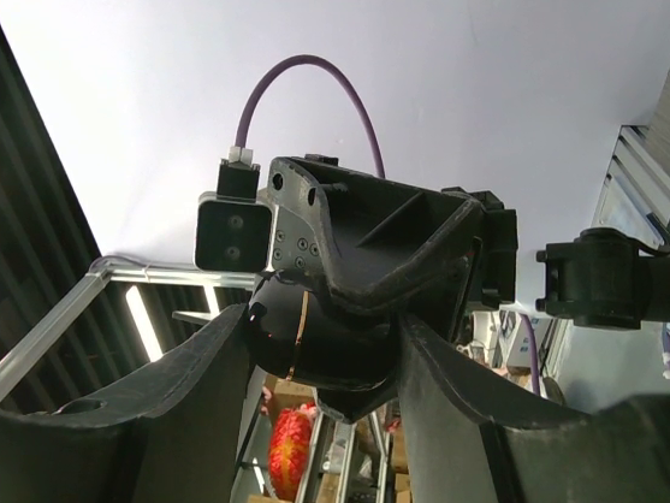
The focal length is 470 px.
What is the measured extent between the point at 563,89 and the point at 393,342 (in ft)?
2.088

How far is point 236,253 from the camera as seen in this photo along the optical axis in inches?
10.40

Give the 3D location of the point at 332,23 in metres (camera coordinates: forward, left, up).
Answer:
(0.640, 0.003, 0.308)

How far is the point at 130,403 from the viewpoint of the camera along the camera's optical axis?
0.234 ft

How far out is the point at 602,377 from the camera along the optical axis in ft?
2.215

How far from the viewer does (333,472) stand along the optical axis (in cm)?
389.1

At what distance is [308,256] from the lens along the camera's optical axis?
9.32 inches

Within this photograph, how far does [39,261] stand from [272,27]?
2.118 meters

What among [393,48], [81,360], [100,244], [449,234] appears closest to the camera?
[449,234]

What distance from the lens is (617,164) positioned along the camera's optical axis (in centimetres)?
66.4

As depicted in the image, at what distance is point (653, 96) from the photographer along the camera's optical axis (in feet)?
2.058

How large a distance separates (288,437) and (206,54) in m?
3.752

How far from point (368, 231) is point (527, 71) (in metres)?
0.569

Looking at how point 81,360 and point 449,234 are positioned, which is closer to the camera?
point 449,234

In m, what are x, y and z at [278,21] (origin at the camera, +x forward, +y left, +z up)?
(0.647, 0.078, 0.315)

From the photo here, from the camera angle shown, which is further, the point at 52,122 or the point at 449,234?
the point at 52,122

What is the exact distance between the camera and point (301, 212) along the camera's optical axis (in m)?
0.208

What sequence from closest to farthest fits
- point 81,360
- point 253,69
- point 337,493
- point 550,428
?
point 550,428 < point 253,69 < point 81,360 < point 337,493

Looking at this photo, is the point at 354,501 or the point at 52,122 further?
the point at 354,501

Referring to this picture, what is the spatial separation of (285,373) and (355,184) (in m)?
0.108

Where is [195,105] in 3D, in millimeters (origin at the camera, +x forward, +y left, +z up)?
(736, 218, 228)

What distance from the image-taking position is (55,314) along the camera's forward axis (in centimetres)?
80.2

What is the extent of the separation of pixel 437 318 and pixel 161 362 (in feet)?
0.422
